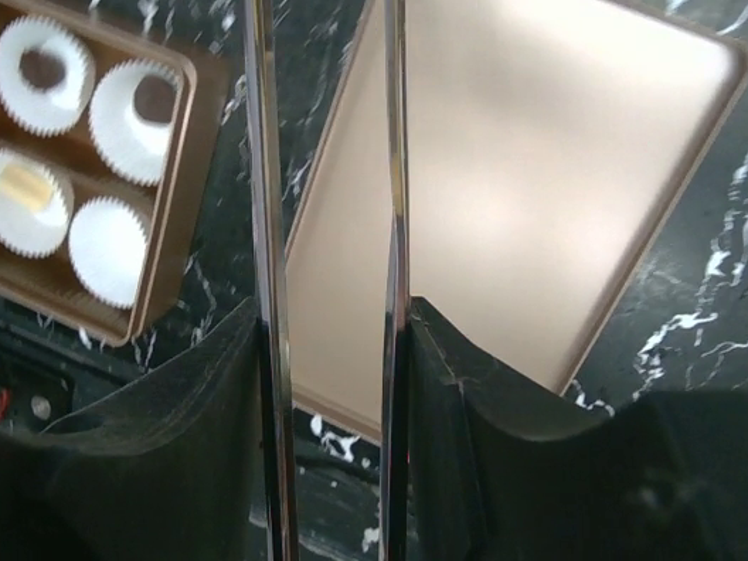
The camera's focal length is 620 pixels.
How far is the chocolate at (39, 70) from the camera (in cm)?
42.2
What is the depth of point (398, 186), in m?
0.38
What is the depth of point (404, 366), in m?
0.13
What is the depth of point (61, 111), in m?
0.41
